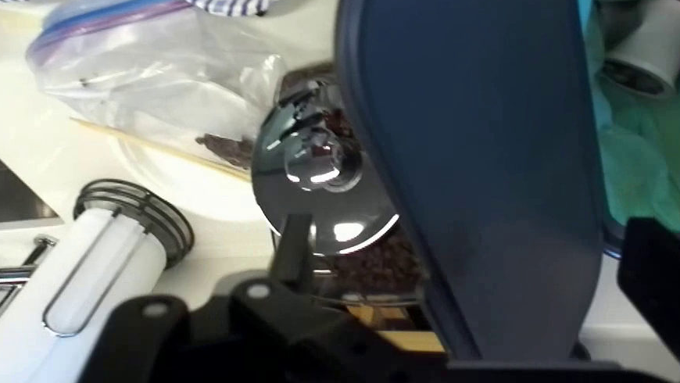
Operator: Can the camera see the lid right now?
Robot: Yes
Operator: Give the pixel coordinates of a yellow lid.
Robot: This image doesn't seem to have a yellow lid in it.
